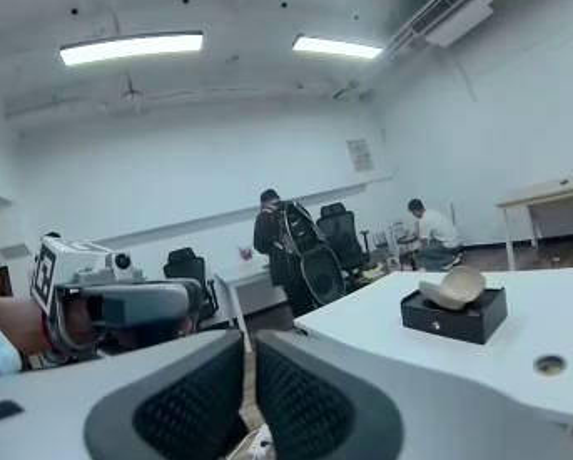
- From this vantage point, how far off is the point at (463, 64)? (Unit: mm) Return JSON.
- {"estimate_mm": 2732}
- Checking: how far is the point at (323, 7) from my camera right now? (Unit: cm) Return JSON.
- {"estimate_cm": 228.5}
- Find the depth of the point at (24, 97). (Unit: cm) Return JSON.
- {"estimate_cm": 176.6}
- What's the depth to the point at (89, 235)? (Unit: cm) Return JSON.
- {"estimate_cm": 248.7}
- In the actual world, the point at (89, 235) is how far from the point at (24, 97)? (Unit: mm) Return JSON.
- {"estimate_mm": 1904}
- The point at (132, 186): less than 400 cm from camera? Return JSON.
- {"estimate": true}
